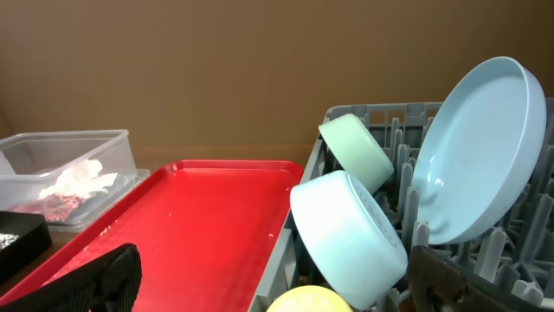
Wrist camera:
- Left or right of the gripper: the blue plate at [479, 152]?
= right
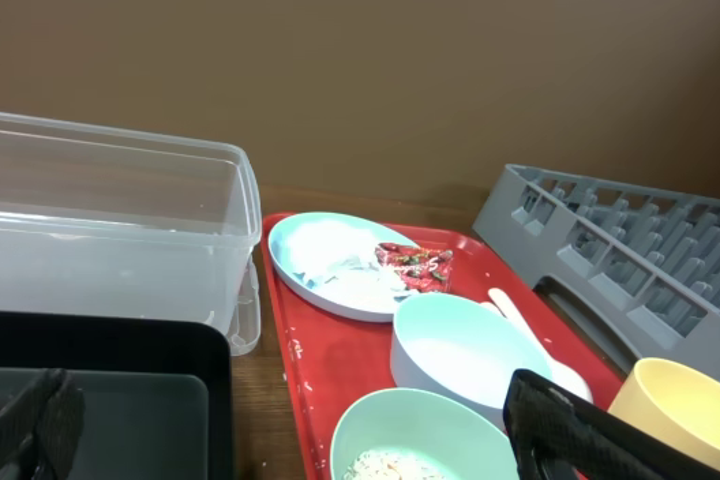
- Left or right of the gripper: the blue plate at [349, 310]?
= right
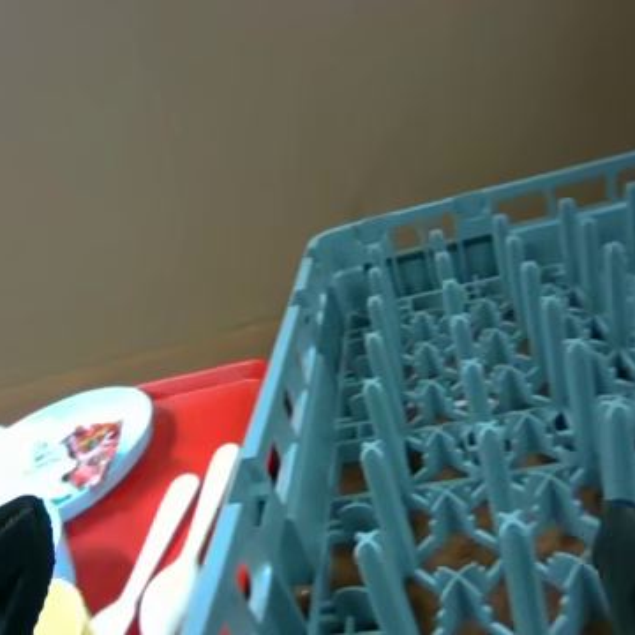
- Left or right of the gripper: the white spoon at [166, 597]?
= left
